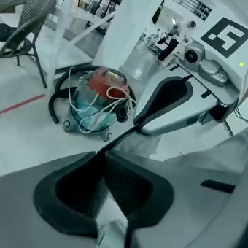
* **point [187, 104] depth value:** 0.14 m
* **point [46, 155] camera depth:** 0.54 m
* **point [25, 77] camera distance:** 0.64 m
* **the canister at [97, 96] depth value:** 0.51 m
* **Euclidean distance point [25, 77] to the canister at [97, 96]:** 0.75 m
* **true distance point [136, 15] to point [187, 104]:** 0.87 m
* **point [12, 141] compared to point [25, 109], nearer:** Point [12, 141]
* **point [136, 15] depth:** 0.58 m
